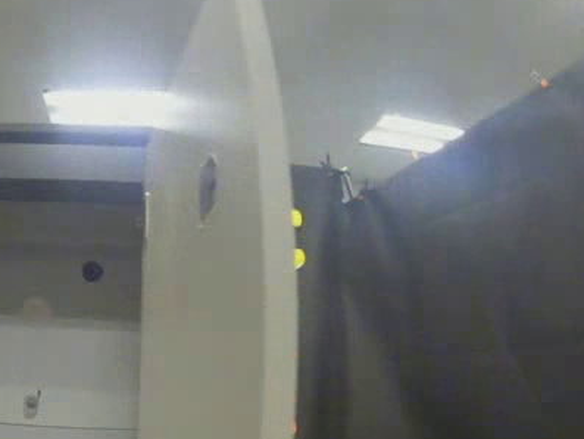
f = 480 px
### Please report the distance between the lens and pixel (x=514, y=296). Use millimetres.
1000 mm

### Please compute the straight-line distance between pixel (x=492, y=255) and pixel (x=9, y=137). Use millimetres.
1023 mm

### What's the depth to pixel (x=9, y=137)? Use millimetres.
515 mm

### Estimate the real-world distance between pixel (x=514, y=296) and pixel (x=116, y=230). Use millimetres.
854 mm

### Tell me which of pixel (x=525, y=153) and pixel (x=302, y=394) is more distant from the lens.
pixel (x=302, y=394)

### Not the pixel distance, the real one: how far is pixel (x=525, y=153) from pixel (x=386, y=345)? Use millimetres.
706 mm

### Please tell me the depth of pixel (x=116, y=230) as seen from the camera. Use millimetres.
806 mm

